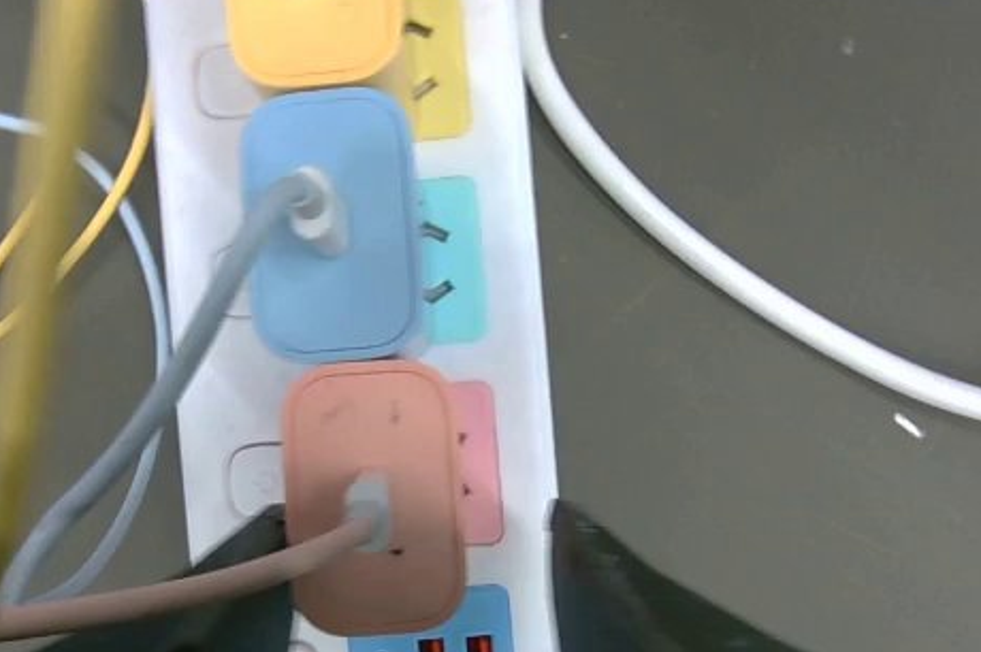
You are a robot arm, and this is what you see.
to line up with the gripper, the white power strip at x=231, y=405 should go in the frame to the right.
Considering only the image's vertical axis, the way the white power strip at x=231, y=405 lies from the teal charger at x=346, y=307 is down.
